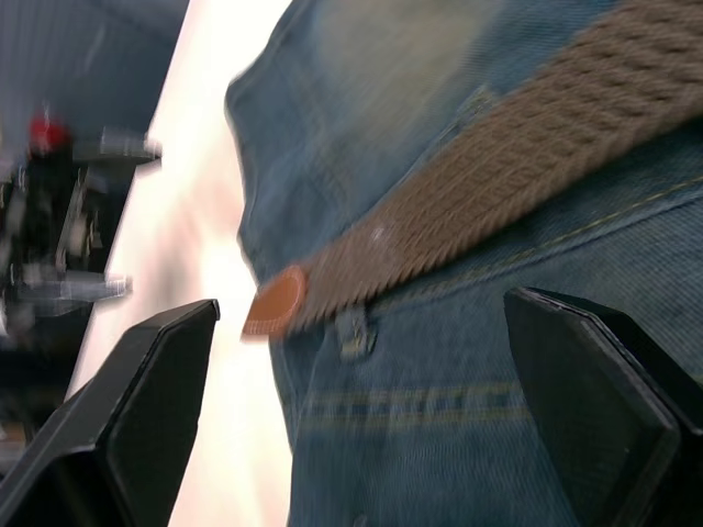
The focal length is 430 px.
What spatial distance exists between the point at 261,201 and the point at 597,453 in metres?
0.202

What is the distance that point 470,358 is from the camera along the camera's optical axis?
0.109 m

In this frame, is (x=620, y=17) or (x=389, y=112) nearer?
(x=620, y=17)

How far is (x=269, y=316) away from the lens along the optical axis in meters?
0.169

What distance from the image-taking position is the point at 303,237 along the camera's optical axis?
193 millimetres

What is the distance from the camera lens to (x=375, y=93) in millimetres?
190

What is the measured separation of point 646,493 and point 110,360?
0.083 m

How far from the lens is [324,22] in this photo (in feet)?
0.812

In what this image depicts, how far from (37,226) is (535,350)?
259 mm

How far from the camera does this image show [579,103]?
3.78 inches

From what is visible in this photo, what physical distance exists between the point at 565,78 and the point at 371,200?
0.267 feet

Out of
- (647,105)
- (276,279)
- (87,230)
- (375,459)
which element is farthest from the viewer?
(87,230)

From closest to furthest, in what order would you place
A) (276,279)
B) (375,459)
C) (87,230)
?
(375,459), (276,279), (87,230)

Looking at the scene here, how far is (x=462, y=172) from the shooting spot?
0.122 m

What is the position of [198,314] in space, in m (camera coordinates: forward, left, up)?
(0.088, 0.031, -0.011)

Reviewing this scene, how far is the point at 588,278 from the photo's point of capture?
9.1cm

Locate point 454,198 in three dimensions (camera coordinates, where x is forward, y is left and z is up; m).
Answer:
(0.120, -0.030, 0.018)

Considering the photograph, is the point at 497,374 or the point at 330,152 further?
the point at 330,152

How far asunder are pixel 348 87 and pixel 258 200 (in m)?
0.080

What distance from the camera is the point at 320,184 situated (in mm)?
204

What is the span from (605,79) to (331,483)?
0.424 feet

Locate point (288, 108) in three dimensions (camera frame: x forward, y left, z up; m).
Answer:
(0.258, 0.037, 0.093)

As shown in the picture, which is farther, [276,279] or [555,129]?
[276,279]
